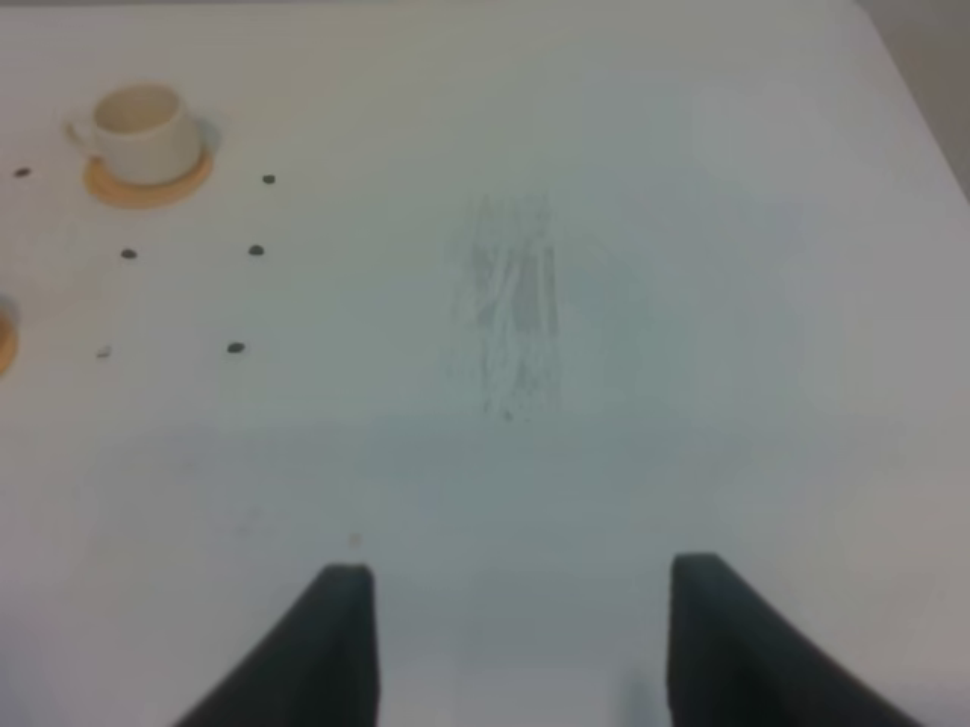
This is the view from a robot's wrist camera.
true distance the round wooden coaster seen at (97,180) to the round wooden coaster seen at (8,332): 117mm.
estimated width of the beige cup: 56mm.
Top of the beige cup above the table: 44mm.
